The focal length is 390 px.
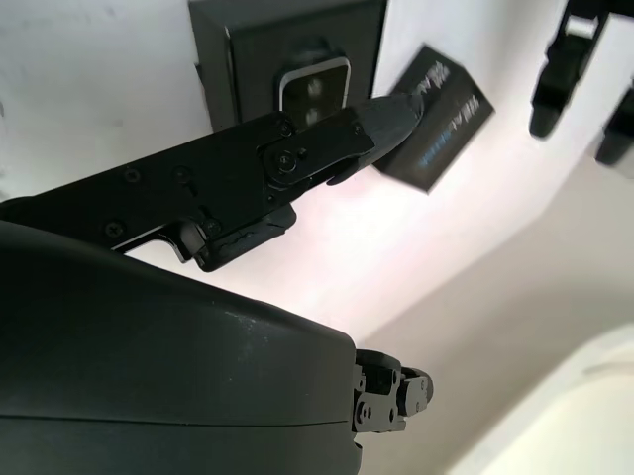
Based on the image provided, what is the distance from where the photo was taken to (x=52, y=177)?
0.632ft

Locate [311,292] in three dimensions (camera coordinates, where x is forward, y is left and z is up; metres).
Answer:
(0.441, 0.016, -0.061)

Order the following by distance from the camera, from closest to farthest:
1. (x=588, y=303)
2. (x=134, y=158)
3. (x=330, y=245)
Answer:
(x=134, y=158), (x=330, y=245), (x=588, y=303)

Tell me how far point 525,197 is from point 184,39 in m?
0.66

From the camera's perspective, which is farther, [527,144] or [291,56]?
[527,144]

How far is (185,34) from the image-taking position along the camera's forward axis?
0.615ft

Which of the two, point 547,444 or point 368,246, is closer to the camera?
point 368,246

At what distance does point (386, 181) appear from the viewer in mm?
384

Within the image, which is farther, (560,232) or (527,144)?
(560,232)

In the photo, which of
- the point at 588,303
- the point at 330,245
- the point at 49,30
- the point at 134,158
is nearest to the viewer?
the point at 49,30

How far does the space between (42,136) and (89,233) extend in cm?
14.7

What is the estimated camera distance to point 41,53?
160mm

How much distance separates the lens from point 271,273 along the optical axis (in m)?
0.37

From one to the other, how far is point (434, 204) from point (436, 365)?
0.33 metres

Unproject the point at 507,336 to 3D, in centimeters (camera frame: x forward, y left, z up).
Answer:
(69.4, -32.7, -17.7)

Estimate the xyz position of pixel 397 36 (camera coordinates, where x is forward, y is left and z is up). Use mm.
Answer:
(268, -50, 141)

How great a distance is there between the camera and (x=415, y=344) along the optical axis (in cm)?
70.0

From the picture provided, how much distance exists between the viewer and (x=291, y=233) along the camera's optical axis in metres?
0.34

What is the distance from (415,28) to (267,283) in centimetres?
24.8

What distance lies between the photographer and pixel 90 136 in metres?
0.19

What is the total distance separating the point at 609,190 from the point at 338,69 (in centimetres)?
93.5

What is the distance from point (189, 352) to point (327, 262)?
35.5 centimetres

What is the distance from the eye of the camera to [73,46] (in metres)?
0.16
